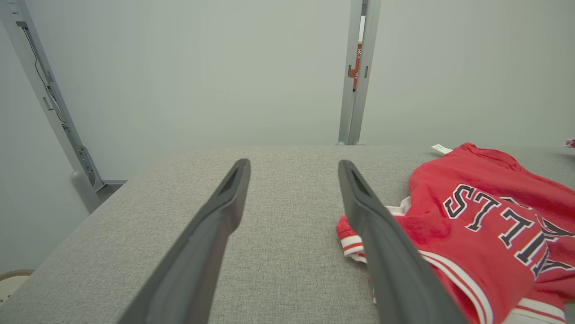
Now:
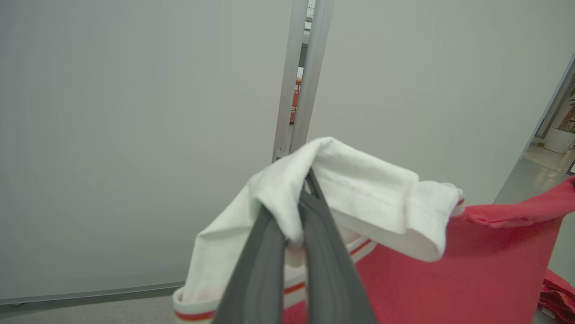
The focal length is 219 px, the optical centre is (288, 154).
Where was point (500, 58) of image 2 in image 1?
out of view
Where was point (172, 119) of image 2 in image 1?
[267, 51]
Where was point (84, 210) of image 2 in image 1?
[215, 124]
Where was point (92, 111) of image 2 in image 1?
[220, 51]
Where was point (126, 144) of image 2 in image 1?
[240, 73]
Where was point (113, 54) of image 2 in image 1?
[231, 9]
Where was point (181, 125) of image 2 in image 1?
[273, 55]
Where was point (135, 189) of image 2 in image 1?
[245, 107]
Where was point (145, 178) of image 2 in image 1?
[251, 98]
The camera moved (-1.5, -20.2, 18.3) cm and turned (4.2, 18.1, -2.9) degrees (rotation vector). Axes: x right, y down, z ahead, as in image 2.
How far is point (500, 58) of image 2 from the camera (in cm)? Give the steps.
Same point in image 1: out of view, so can't triangulate
Depth ≈ 60.7 cm
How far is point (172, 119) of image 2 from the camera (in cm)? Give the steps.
Same point in image 1: (267, 51)
Lens distortion: small
Without the rotation = (267, 51) rotated by (-4.2, -18.1, 2.9) degrees = (200, 60)
Parallax in y = 60 − 119 = -59 px
Pixels from centre = 60 − 154 = -94 px
Depth = (focal length × move down − pixels from centre × move ahead) / parallax = (219 × (-20.2) − (-94) × 18.3) / (-59) = (-4423.8 − (-1720.2)) / (-59) = -2703.6 / (-59) = 45.8 cm
